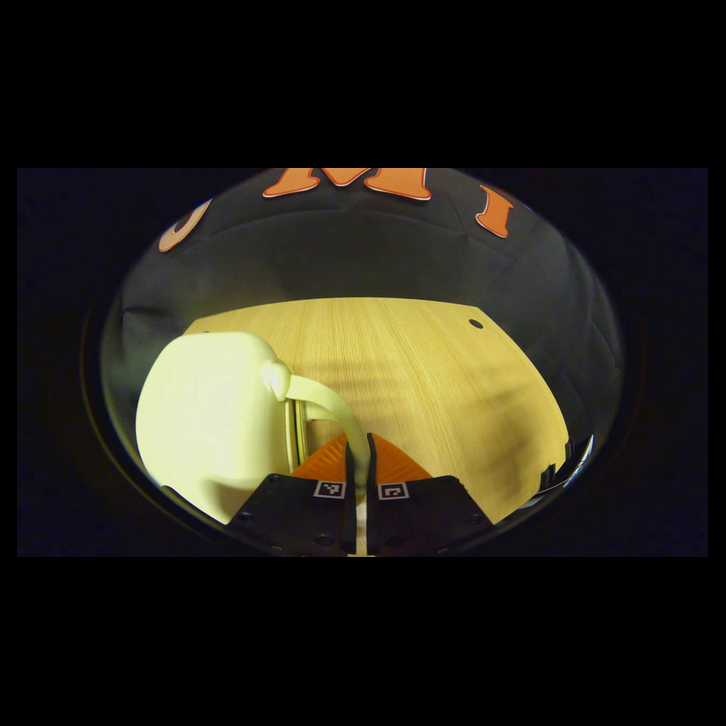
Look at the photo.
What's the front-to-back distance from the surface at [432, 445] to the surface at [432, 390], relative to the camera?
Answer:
0.060 m
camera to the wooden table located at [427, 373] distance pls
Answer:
0.295 m
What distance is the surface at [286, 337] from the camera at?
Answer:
0.315 m
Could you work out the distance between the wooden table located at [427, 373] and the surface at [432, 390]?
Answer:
0.039 m
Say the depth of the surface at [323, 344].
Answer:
0.313 m
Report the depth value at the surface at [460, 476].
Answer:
0.177 m
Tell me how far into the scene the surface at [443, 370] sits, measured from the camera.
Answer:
0.304 m
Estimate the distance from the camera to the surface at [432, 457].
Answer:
0.201 m
